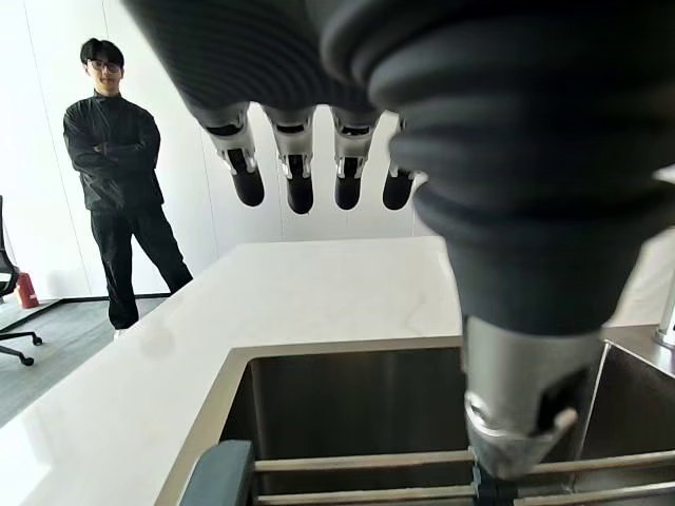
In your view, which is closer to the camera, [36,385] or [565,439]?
[565,439]

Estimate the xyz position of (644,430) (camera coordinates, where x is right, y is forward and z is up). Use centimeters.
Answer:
(27.0, 29.6, -14.3)

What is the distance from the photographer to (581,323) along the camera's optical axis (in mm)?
54

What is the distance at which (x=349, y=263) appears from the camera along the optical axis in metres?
0.71

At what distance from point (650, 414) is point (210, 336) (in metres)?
0.44

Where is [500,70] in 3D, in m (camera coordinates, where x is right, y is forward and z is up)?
(0.019, 0.041, 0.025)

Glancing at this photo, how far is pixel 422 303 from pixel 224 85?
42.0 centimetres

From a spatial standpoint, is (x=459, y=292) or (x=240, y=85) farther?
(x=240, y=85)

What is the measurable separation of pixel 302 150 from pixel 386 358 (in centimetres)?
22.9

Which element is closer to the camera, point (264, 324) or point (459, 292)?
point (459, 292)

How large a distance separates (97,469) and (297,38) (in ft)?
0.82

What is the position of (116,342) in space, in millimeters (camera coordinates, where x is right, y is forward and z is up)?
(-251, 365, -77)

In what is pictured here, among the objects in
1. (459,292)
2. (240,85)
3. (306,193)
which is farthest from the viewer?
(306,193)

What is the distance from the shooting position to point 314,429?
0.32m

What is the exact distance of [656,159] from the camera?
0.04 metres

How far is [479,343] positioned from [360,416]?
0.962 feet

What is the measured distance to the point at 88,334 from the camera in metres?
2.01

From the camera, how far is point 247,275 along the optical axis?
61.8cm

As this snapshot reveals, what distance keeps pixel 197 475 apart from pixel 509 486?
0.20 meters

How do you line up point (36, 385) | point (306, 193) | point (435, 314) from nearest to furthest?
1. point (306, 193)
2. point (435, 314)
3. point (36, 385)

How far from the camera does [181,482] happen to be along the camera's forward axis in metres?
0.18

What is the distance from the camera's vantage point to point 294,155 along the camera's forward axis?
15.8 cm

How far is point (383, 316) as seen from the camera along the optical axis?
42.8cm
